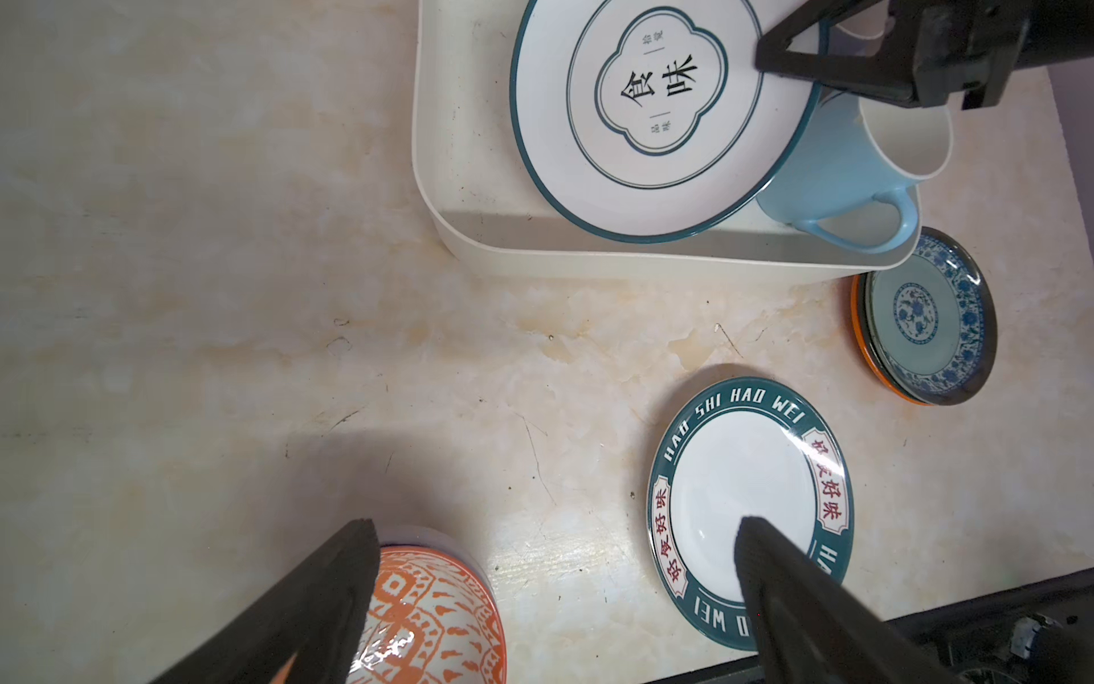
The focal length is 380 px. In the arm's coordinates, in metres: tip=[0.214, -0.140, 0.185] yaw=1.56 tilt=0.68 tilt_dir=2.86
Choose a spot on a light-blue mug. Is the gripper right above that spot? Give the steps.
Light-blue mug: pixel (872, 148)
Where the gripper would land: (490, 457)
Gap right in the picture: about 0.226 m
Gap up in the picture: about 0.181 m
Picture right, in the arm's axes = (cos(yaw), sin(yaw)) = (cos(1.56), sin(1.56)) = (0.011, 1.000)
Picture up, in the arm's axes = (-sin(yaw), cos(yaw)) = (-1.000, 0.011)
Move = gap right * picture right + gap up * picture up = 0.226 * (0.011, 1.000) + 0.181 * (-1.000, 0.011) = (-0.179, 0.228) m
Target = tip + move = (0.214, -0.140) + (-0.179, 0.228) = (0.035, 0.088) m
Length of the move = sqrt((-0.179)^2 + 0.228^2) = 0.290 m
Lined up (within 0.02 m)? 0.290 >= 0.02, so no
